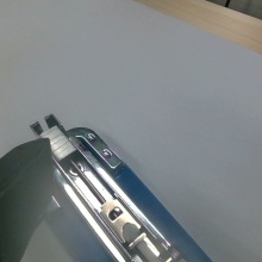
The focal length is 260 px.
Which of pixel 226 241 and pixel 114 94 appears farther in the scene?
pixel 114 94

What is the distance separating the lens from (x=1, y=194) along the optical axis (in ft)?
0.205

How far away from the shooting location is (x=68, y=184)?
0.140m

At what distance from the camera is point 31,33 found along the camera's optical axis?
29.9cm

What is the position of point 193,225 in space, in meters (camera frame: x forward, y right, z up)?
(0.146, 0.036, -0.054)

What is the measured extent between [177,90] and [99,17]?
15.8 cm

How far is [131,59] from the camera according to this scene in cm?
25.3

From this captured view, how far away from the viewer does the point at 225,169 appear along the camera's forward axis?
166 millimetres

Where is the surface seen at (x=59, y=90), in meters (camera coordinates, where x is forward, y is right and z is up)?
(0.232, -0.063, 0.036)

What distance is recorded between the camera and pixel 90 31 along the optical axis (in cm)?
29.2

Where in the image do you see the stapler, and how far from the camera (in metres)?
[155,239], 0.113 metres

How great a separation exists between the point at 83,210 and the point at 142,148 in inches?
2.64

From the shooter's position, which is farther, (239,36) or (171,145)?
(239,36)

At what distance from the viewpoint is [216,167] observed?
168 mm

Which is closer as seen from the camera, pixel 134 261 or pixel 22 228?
pixel 22 228

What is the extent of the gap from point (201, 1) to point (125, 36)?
0.519ft

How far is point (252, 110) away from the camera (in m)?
0.196
